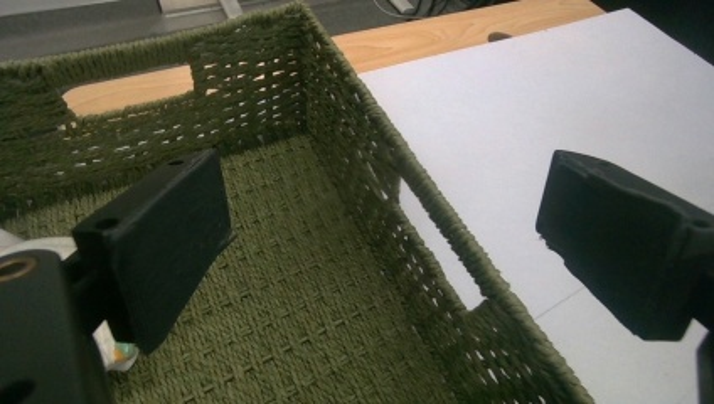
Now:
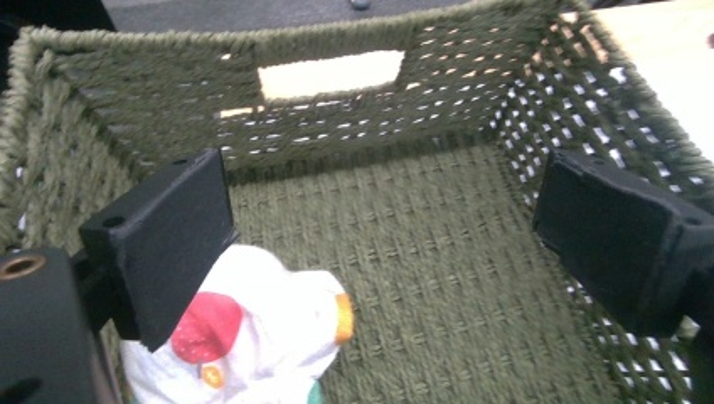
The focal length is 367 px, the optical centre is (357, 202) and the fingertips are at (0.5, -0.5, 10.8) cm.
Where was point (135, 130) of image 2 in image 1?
out of view
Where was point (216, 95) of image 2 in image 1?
[22, 116]
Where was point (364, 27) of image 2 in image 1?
[139, 47]
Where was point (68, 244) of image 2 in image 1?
out of view
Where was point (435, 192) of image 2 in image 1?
[257, 177]
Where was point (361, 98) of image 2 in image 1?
[168, 107]
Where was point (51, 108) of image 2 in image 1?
out of view
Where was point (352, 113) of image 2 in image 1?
[163, 120]
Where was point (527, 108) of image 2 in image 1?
[313, 99]
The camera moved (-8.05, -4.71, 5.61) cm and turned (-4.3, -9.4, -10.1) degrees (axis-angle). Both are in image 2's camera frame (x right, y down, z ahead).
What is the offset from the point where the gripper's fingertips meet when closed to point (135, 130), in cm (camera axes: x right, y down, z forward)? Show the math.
Match in image 1: out of view, so can't triangulate
Estimated depth ~ 20.2 cm
Right of the camera = (x - centre x) * depth / focal length = (135 - 357) * 20.2 / 367 = -12.2 cm
Down from the camera = (y - centre y) * depth / focal length = (130 - 202) * 20.2 / 367 = -4.0 cm
From the fingertips = (right, down, depth) - fingertips = (-12.2, -4.0, 20.2) - (0.5, -0.5, 10.8) = (-12.7, -3.5, 9.4) cm
Between the fingers? no
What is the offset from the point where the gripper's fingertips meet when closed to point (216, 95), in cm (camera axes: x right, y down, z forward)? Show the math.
Match in image 1: (22, 116)
Lens distortion: small
With the camera's turn undone = (22, 116) rotated by (4.3, 9.4, 10.1) degrees = (132, 51)
Disparity in x = 132 - 216 = -84 px
Pixels from centre = 132 - 357 = -225 px
Depth = (focal length * move right - pixels from centre * move ahead) / disparity = (367 * (-8.05) - (-225) * 5.61) / (-84) = (-2954.35 - (-1262.25)) / (-84) = -1692.1 / (-84) = 20.1 cm
Right of the camera = (x - centre x) * depth / focal length = (216 - 357) * 20.1 / 367 = -7.7 cm
Down from the camera = (y - centre y) * depth / focal length = (95 - 202) * 20.1 / 367 = -5.9 cm
From the fingertips = (right, down, depth) - fingertips = (-7.7, -5.9, 20.1) - (0.5, -0.5, 10.8) = (-8.2, -5.4, 9.3) cm
Between the fingers? no
